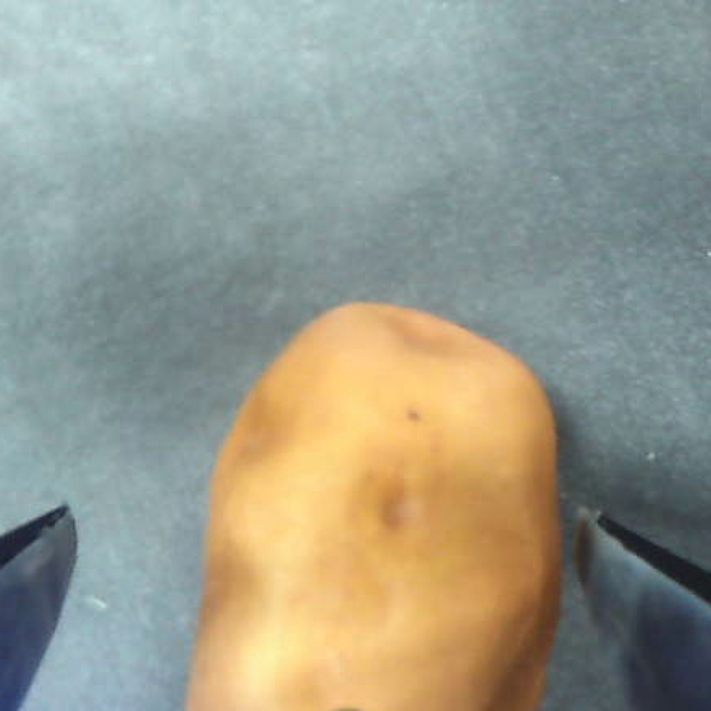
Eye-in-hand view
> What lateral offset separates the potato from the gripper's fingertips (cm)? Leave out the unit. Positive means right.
0.6
